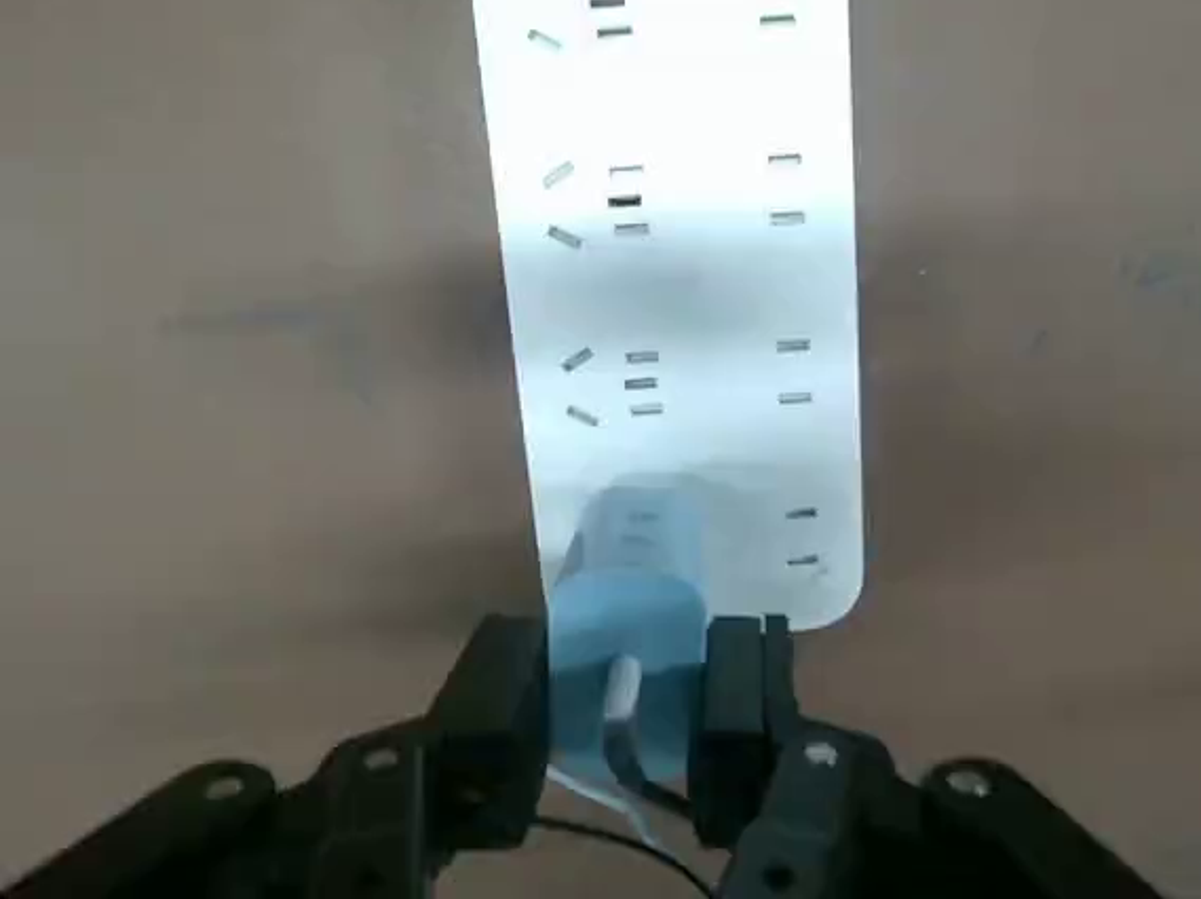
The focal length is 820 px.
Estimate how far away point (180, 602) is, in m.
0.22
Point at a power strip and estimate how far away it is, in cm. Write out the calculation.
Position in the image: (663, 28)
Opposite edges: (506, 261), (854, 250)
Size in pixels = √((854 - 506)² + (261 - 250)²) = 348 px
Actual size ≈ 7.8 cm
Distance from the camera = focal length × actual size / size in pixels = 820 × 7.8 / 348 = 18.4 cm
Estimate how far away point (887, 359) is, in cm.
21.4
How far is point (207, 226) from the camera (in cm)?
20.1
